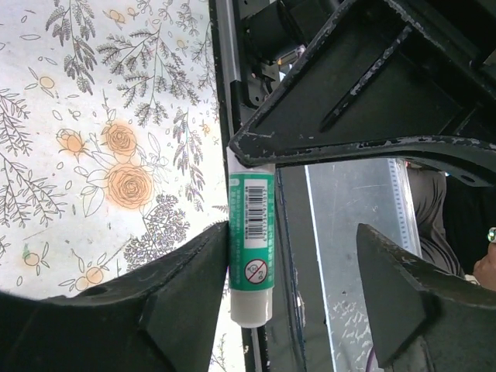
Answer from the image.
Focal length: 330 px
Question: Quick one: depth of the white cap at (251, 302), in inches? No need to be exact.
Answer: About 5 in

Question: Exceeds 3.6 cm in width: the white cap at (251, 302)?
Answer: No

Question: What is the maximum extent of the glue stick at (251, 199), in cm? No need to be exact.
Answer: About 6 cm

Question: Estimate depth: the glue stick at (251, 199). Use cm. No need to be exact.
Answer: About 13 cm

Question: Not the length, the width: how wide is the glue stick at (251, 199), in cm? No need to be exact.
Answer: About 2 cm

